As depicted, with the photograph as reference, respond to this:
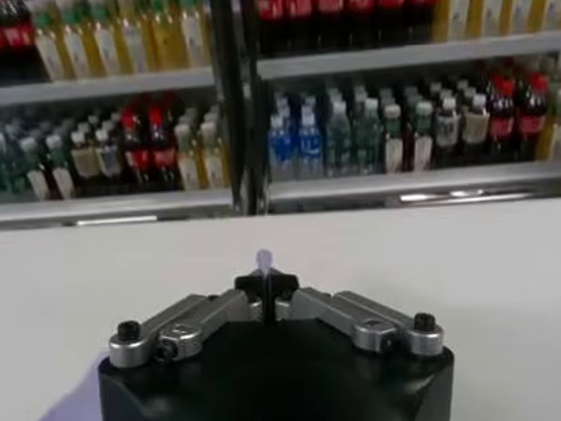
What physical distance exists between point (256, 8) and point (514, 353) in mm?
1007

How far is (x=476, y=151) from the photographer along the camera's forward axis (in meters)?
1.190

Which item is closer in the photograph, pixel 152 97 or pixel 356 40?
pixel 356 40

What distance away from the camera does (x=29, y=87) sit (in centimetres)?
109.8

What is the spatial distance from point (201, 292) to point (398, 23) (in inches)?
38.38

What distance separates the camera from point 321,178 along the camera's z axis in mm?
1238

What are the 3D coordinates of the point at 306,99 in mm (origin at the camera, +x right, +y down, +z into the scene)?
(72, -309, 1262)

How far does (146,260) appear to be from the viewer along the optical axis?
338 millimetres

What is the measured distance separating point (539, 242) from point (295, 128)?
0.921 metres

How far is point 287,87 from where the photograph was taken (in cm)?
132.5

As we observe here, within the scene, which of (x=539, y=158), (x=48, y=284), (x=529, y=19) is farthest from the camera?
(x=539, y=158)

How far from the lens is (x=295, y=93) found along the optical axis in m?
1.326

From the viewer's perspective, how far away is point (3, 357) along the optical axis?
27.0cm

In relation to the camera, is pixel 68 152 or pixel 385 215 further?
pixel 68 152

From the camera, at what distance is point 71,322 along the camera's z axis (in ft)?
0.951

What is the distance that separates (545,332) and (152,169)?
111.9cm

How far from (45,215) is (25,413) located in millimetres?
1103

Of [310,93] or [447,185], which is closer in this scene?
[447,185]

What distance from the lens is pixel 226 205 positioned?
120.0 centimetres

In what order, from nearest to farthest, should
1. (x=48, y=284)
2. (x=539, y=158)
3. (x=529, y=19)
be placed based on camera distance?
(x=48, y=284) → (x=529, y=19) → (x=539, y=158)

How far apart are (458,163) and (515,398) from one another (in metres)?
1.065

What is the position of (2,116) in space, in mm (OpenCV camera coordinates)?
(-861, -292, 1378)

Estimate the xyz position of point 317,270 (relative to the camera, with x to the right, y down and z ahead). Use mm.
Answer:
(25, 41, 309)
